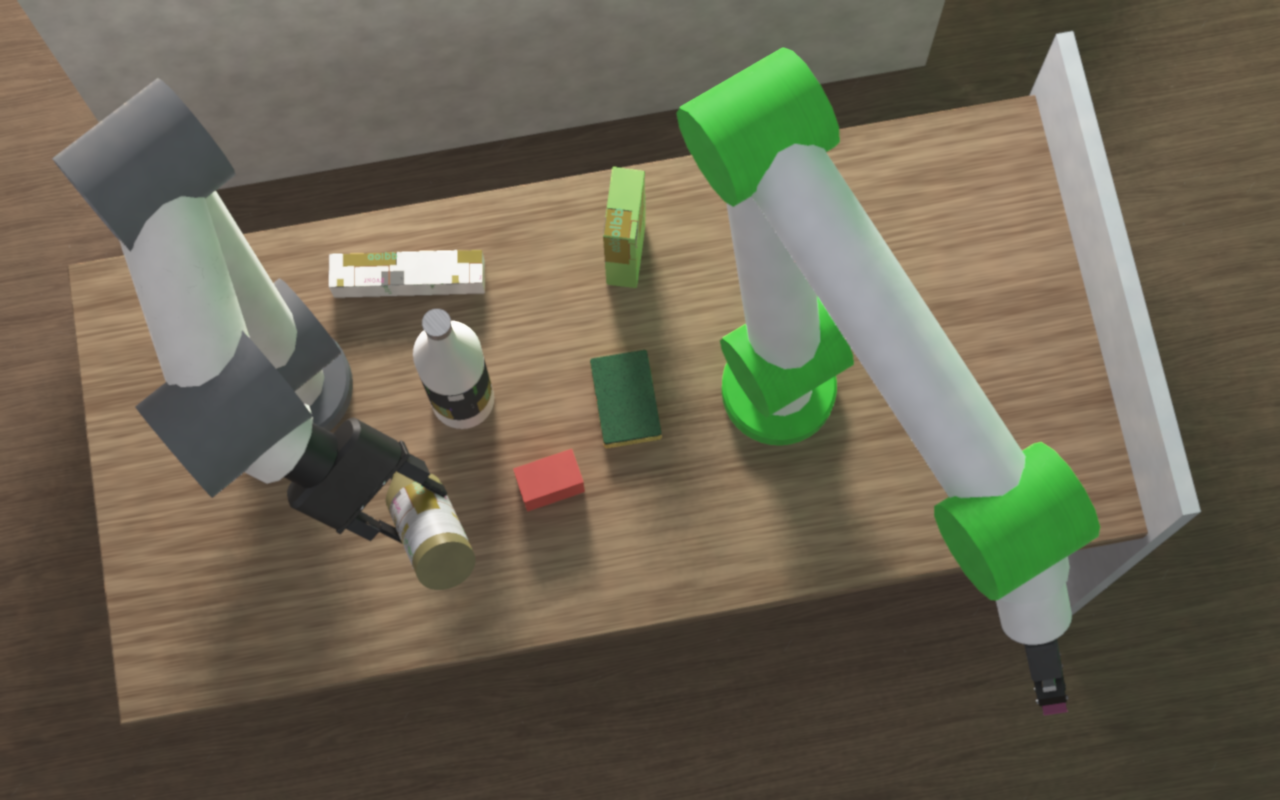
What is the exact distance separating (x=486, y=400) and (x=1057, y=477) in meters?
0.777

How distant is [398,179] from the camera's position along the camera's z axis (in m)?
3.169

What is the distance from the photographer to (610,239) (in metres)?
2.289

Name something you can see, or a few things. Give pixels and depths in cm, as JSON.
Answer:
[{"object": "bottle", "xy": [453, 371], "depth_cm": 220.4}, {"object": "block", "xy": [549, 480], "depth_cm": 233.0}]

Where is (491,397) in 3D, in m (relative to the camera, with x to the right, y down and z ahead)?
(-0.176, -0.003, 2.379)

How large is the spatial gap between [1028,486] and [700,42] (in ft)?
4.388

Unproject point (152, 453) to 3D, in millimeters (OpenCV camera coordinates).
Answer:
(-581, 64, 2396)

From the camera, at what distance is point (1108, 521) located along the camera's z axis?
2366mm

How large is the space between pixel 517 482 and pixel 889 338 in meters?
0.685

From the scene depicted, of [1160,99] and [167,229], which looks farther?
[1160,99]

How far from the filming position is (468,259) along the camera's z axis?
2.415 meters

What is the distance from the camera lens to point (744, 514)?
2.372 metres

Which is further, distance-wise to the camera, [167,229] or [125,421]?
[125,421]

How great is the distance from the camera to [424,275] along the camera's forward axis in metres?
2.410

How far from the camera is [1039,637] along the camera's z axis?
1.908 metres

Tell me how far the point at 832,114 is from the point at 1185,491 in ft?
2.261

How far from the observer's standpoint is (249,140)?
9.890 feet
